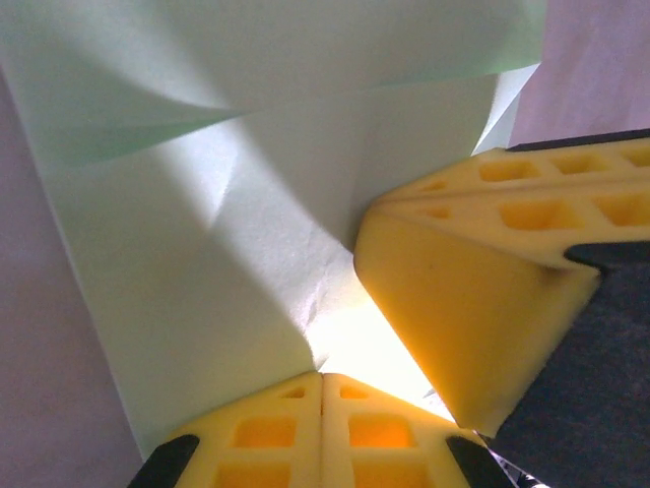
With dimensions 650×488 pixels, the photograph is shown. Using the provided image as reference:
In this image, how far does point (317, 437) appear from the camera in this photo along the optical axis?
0.064 m

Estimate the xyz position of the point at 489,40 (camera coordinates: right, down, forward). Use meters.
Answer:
(0.034, -0.042, 0.080)

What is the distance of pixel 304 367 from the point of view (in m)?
0.087

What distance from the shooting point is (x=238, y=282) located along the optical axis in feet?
0.221

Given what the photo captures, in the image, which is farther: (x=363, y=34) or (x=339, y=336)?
(x=339, y=336)

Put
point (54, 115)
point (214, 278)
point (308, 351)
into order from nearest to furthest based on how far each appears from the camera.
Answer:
point (54, 115), point (214, 278), point (308, 351)

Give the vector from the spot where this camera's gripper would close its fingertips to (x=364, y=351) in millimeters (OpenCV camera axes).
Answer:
(11, -9, 5)

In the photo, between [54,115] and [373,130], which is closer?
[54,115]

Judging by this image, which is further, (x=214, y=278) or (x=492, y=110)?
(x=492, y=110)

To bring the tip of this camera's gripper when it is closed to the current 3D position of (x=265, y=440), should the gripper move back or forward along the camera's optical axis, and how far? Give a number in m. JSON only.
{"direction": "back", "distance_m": 0.021}

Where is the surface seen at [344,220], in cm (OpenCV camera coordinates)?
(0.5, -0.5, 7.6)

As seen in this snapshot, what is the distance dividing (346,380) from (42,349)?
5.6 cm

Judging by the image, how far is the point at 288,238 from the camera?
70 millimetres

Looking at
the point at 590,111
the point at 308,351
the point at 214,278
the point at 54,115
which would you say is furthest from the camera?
the point at 590,111

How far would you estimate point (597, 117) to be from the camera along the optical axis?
12.4 cm

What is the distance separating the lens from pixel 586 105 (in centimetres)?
11.6

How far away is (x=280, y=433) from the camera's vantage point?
0.072 metres

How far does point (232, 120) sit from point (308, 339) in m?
0.048

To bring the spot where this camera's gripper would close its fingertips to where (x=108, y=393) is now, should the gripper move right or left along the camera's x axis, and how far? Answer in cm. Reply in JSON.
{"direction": "left", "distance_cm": 3.3}

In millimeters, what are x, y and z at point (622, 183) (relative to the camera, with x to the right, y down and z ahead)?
(47, -10, 62)

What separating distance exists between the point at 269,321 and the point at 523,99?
3.13 inches

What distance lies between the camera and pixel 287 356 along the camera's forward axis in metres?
0.082

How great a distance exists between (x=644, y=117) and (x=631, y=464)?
14.4 centimetres

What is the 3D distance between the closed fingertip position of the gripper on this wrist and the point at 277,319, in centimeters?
2.8

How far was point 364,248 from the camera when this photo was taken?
7.7cm

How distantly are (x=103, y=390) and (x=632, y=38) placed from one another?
0.160 metres

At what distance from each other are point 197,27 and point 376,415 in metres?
0.066
